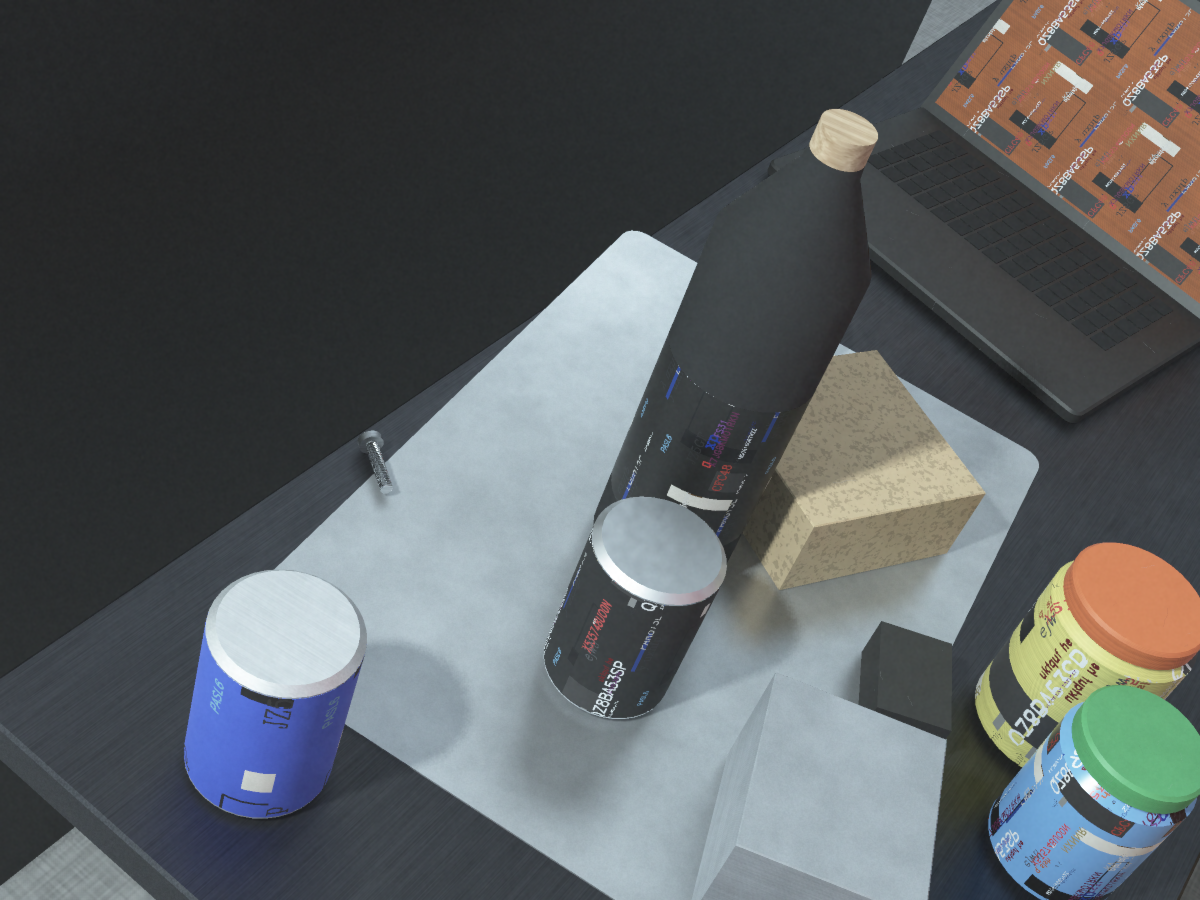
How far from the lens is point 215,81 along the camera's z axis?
41.41 inches

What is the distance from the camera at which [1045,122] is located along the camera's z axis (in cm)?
140.2

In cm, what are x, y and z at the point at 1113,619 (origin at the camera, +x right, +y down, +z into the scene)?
(28.0, 9.2, 87.4)

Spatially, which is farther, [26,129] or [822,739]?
[26,129]

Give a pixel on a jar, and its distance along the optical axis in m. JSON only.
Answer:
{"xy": [1097, 795], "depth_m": 0.825}

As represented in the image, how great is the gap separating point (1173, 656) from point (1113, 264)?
56.9cm

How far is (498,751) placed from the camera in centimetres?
85.5

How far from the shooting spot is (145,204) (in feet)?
3.508

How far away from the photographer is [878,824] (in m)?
0.791

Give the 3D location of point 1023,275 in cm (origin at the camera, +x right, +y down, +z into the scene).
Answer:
(34.5, -14.2, 130.6)

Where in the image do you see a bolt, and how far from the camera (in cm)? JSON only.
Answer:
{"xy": [373, 448], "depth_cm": 96.9}

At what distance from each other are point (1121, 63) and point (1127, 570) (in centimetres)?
63.1

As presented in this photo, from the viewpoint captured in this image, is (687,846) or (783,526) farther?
(783,526)

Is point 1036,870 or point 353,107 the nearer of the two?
point 1036,870

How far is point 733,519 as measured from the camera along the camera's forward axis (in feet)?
3.064

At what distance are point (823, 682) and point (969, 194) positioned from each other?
0.578 metres

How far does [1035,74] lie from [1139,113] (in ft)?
0.323

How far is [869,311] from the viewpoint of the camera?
123.2cm

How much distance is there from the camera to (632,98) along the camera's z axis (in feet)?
5.418
